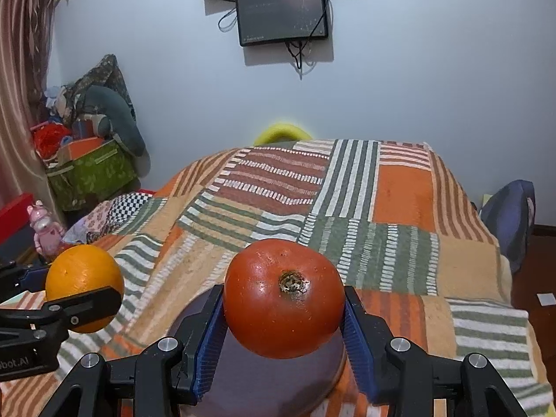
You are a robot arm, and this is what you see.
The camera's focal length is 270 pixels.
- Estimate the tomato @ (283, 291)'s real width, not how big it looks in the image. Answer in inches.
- 1.8 in
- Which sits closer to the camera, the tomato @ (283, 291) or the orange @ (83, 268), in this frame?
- The tomato
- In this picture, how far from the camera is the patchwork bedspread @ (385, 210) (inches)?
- 17.1 in
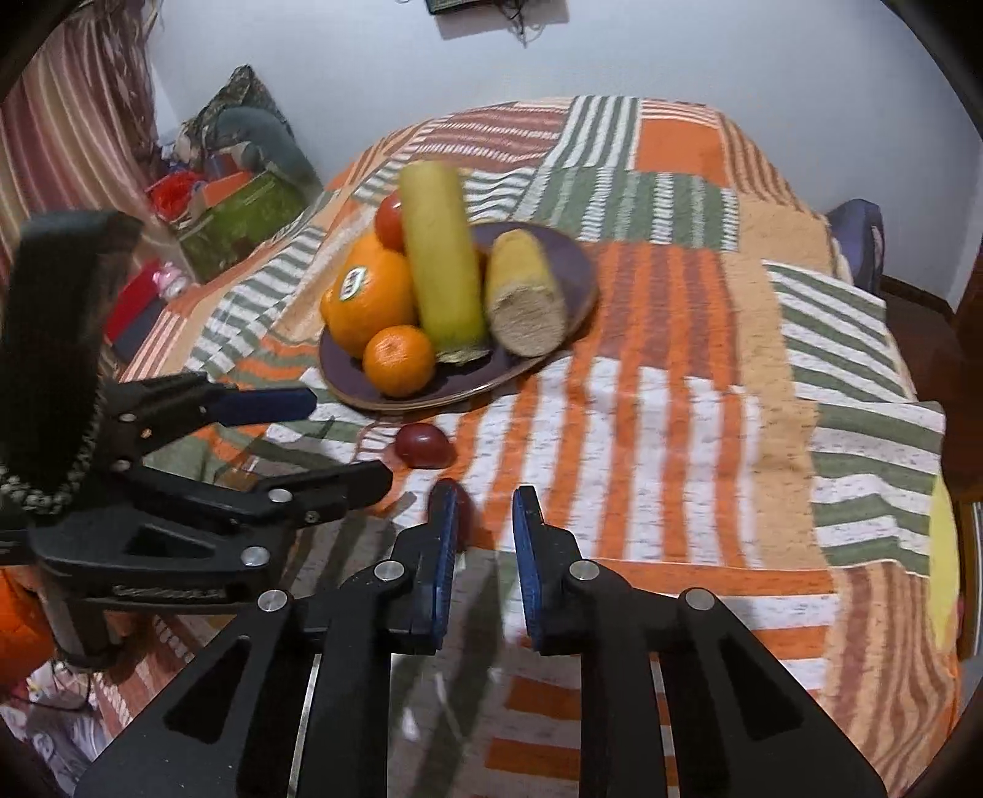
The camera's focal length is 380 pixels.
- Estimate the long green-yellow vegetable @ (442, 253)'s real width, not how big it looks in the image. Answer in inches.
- 1.4 in
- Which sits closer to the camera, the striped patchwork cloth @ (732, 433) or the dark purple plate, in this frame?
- The striped patchwork cloth
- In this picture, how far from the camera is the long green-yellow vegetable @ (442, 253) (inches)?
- 7.2 in
